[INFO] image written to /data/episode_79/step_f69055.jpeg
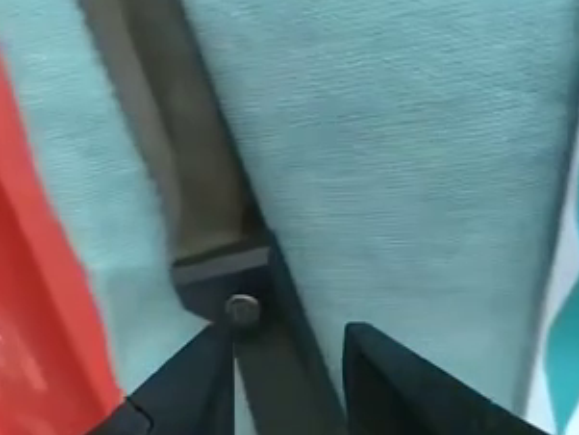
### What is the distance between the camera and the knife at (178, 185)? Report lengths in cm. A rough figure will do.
13 centimetres

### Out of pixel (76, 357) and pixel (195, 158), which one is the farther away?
Pixel (76, 357)

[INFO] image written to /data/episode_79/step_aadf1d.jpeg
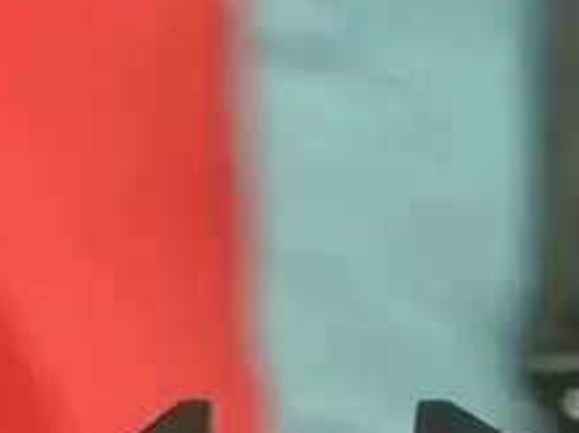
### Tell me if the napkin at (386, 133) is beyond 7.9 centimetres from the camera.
Yes

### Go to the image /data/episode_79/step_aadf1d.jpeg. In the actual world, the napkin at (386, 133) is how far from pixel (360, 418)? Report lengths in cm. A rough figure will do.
6 centimetres

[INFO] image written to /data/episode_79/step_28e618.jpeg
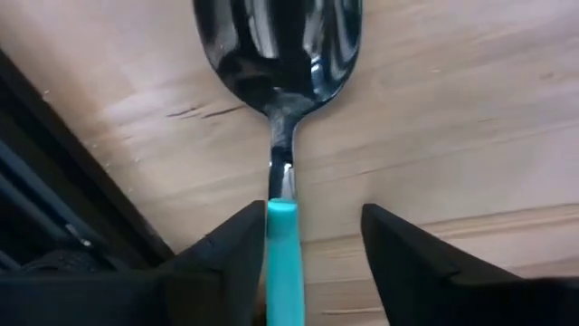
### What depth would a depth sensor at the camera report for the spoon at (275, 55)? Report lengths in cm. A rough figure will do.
9 centimetres

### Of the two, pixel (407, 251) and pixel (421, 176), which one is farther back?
Pixel (421, 176)

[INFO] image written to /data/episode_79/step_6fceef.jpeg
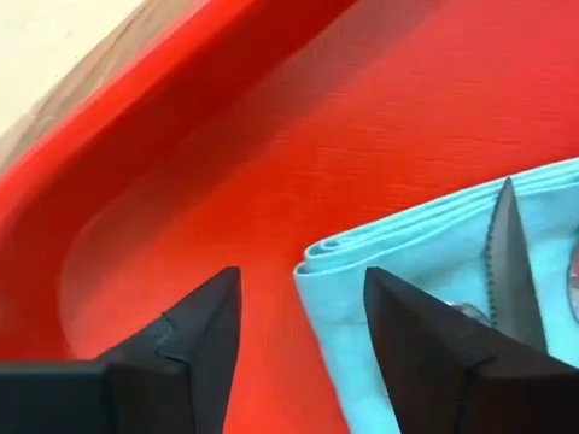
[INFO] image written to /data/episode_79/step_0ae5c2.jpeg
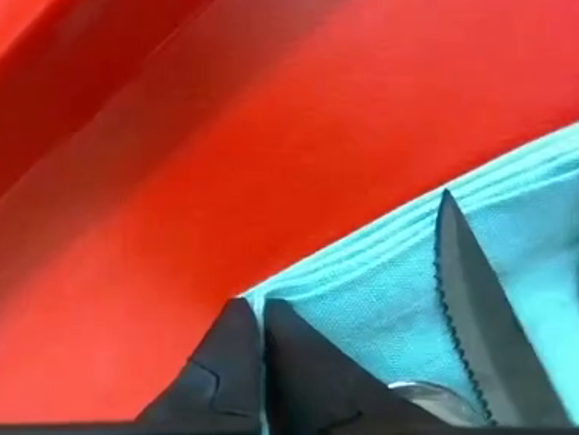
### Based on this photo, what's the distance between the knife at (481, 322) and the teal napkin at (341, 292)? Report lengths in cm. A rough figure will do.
3 centimetres

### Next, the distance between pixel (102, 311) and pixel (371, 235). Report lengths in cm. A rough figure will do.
7 centimetres

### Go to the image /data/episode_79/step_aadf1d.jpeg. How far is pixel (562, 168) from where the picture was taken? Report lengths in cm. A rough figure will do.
17 centimetres

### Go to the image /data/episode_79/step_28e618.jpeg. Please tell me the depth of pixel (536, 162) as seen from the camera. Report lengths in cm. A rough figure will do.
11 centimetres

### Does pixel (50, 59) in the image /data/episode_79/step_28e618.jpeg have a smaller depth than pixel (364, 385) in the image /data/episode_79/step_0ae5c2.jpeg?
No

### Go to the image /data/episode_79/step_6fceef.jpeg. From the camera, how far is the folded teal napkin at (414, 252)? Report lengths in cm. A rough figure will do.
13 centimetres

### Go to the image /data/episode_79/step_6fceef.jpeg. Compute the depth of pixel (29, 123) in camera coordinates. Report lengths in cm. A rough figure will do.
12 centimetres

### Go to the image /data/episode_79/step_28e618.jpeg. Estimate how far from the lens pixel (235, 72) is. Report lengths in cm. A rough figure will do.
10 centimetres

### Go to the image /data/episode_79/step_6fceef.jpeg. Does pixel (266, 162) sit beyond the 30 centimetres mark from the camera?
No

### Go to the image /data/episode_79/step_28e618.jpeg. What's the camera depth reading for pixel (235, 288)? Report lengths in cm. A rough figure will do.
7 centimetres

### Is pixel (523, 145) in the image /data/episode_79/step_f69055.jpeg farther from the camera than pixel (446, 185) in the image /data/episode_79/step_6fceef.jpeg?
No

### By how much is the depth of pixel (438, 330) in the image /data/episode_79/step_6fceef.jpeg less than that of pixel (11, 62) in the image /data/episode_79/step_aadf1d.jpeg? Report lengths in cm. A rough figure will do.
10 centimetres

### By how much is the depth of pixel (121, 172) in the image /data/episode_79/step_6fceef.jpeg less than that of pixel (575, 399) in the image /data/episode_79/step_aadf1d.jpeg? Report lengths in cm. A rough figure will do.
6 centimetres

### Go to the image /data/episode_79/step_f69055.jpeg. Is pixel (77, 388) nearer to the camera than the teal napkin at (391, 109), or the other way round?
The teal napkin at (391, 109)

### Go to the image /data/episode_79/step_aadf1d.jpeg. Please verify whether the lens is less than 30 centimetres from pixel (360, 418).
Yes

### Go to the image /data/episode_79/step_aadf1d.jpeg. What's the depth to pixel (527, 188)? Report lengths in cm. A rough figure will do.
17 centimetres

